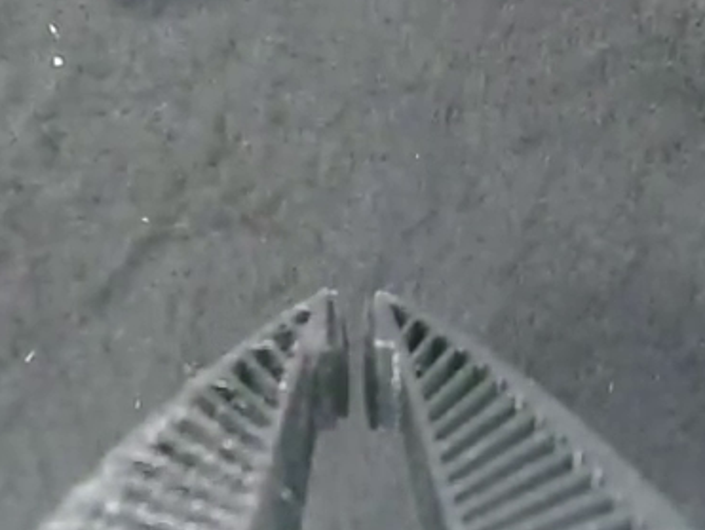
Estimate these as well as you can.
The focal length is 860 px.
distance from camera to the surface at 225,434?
Roughly 10.3 centimeters
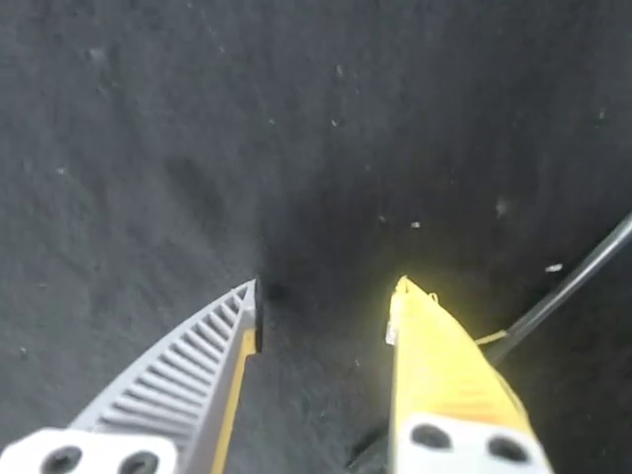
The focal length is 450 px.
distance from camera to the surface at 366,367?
Roughly 13.5 centimeters
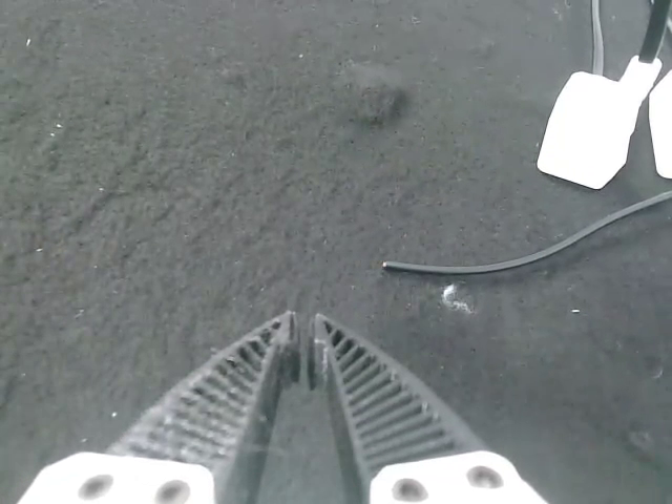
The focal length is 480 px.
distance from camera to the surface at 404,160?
Roughly 20.7 centimeters
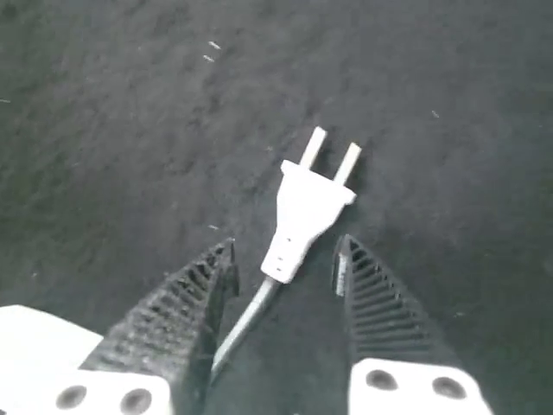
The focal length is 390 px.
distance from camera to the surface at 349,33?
Roughly 14.2 centimeters
